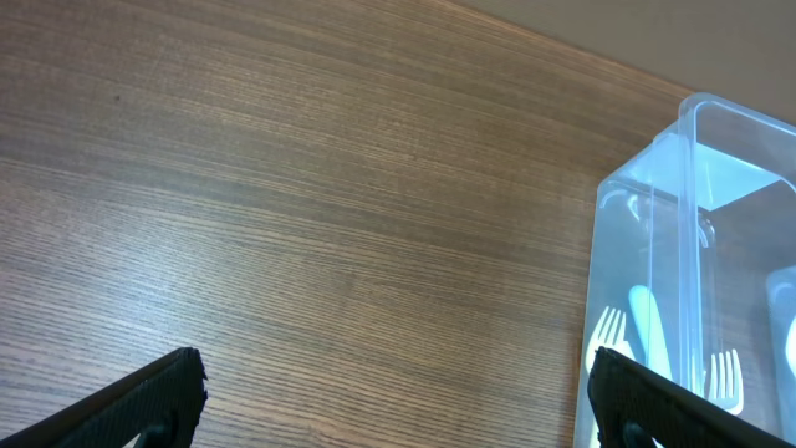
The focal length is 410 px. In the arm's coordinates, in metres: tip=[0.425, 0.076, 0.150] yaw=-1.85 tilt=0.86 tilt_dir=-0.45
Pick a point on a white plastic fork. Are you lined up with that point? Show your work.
White plastic fork: at (725, 396)
Spot straight below the gripper: (343, 382)
Error right in the image ~ 0.274 m
Error up in the image ~ -0.006 m
Image right, in the arm's axes = (cos(yaw), sin(yaw)) = (cos(-1.85), sin(-1.85)) = (-0.276, -0.961)
Image up, in the arm's axes = (-sin(yaw), cos(yaw)) = (0.961, -0.276)
Move = error right * image right + error up * image up = 0.274 * (-0.276, -0.961) + (-0.006) * (0.961, -0.276) = (-0.081, -0.262) m
New position = tip + move = (0.425, 0.076) + (-0.081, -0.262) = (0.344, -0.186) m
Distance to move = sqrt((-0.081)**2 + (-0.262)**2) = 0.274 m
Lined up (within 0.02 m)? 0.274 >= 0.02, so no
